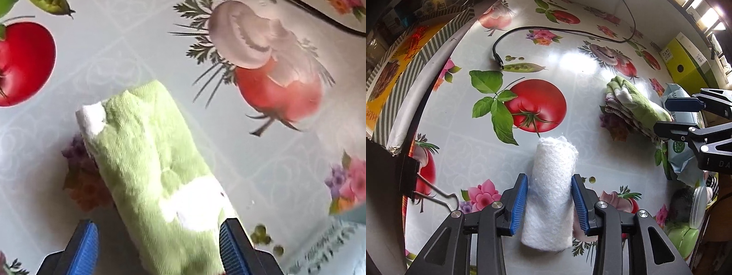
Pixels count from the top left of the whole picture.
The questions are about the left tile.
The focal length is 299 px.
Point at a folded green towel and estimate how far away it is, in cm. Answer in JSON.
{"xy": [152, 159], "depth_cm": 14.0}
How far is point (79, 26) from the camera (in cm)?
19.5
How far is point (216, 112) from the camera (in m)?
0.184
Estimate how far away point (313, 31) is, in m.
0.198
